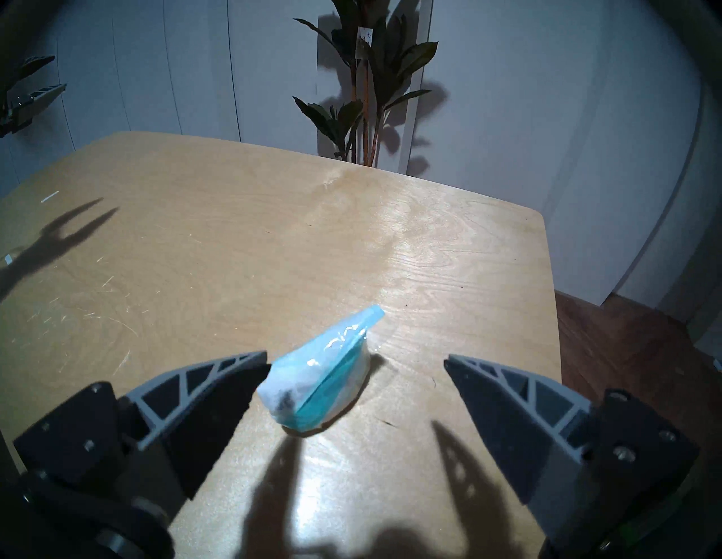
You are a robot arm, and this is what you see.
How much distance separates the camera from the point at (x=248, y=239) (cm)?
About 30.9 centimetres.

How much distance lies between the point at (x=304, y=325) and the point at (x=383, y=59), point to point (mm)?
About 1292 millimetres.

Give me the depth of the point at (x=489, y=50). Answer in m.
About 1.064 metres.

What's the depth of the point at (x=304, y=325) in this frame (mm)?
About 225 millimetres.

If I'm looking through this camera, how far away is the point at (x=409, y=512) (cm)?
About 13.3 centimetres.

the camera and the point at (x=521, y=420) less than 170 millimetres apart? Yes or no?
Yes.

